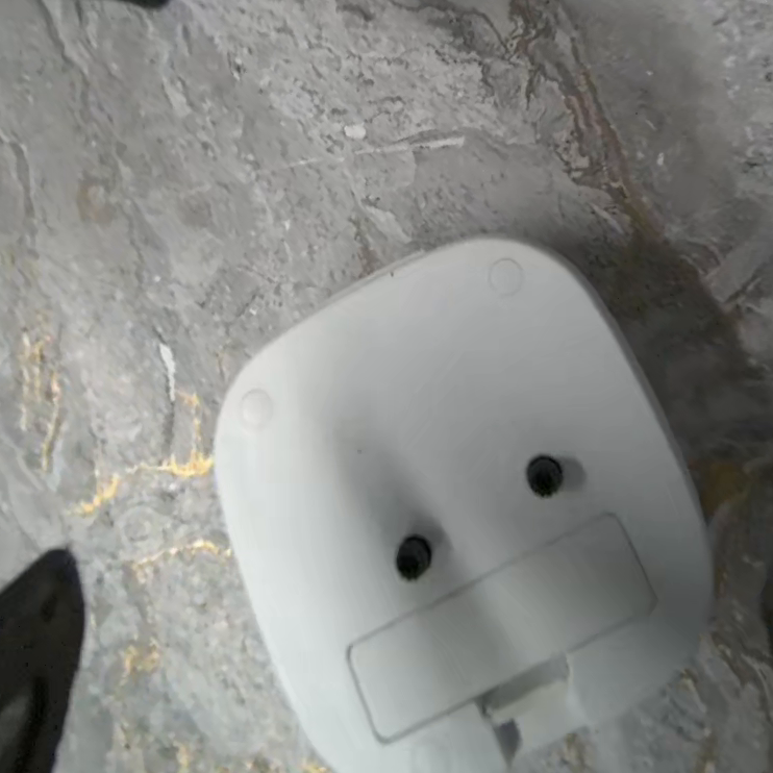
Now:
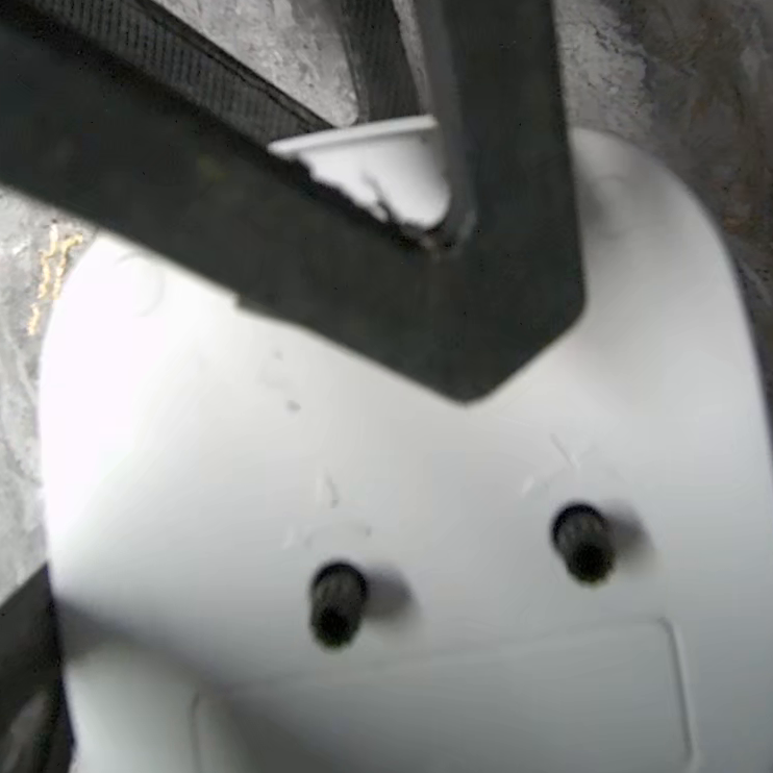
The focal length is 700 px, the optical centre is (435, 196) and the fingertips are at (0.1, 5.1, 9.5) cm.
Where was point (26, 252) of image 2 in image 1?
[6, 362]
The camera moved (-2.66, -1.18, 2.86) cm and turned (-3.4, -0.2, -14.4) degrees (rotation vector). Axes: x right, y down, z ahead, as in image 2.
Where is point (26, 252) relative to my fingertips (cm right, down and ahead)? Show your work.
In image 1: (6, 362)
Lens distortion: small, but non-square pixels can throw off triangulation
Estimated depth ~ 16.9 cm
Right of the camera = (x - centre x) * depth / focal length = (26 - 435) * 16.9 / 700 = -9.9 cm
Down from the camera = (y - centre y) * depth / focal length = (252 - 196) * 16.9 / 700 = 1.4 cm
From the fingertips = (right, down, depth) - fingertips = (-9.9, 1.4, 16.9) - (0.1, 5.1, 9.5) = (-10.0, -3.7, 7.4) cm
Would the fingertips close on that exact spot? no
